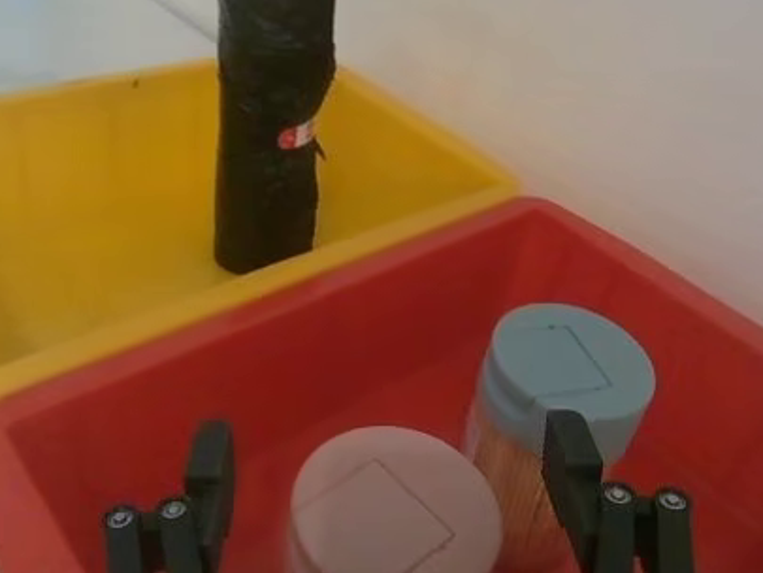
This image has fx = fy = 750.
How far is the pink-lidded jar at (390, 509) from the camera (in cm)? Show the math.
Physical size ≈ 4.9 cm
Opposite edges: (290, 514), (497, 504)
Apparent size = √((497 − 290)² + (514 − 504)²) = 207 px
Depth = focal length × physical size / apparent size = 750 × 4.9 / 207 = 17.8 cm
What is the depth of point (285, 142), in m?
0.320
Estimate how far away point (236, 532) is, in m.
0.251
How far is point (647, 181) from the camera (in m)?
0.349
